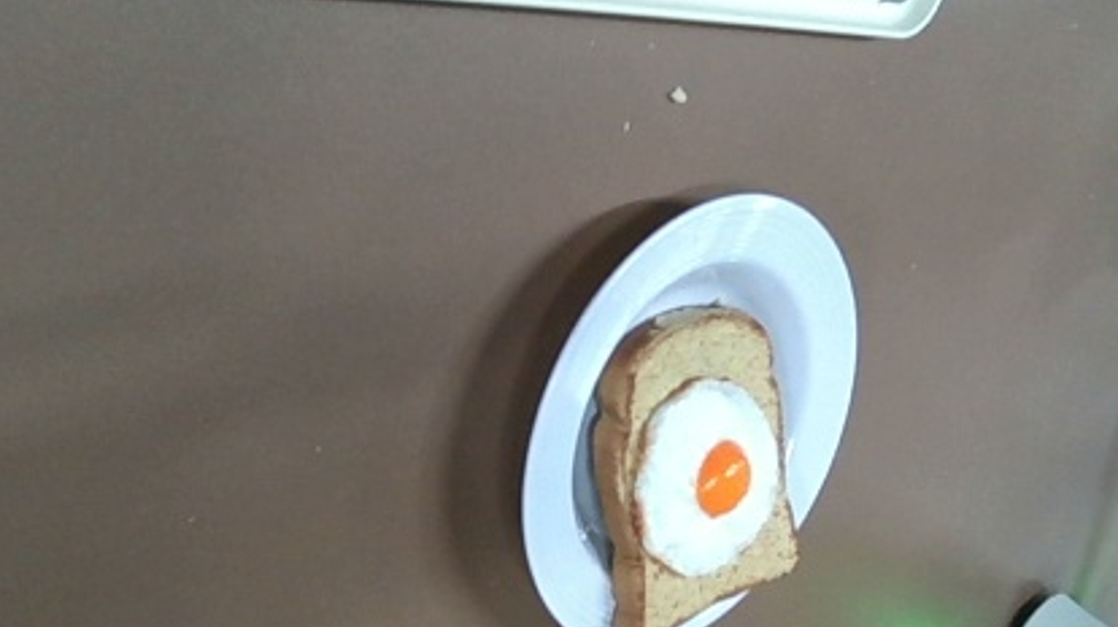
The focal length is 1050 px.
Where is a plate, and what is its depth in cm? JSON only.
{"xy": [757, 255], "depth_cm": 46.7}
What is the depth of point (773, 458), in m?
0.505
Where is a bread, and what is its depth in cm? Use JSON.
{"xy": [684, 347], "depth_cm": 46.6}
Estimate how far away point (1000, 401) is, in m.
0.763
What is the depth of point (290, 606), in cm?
39.4
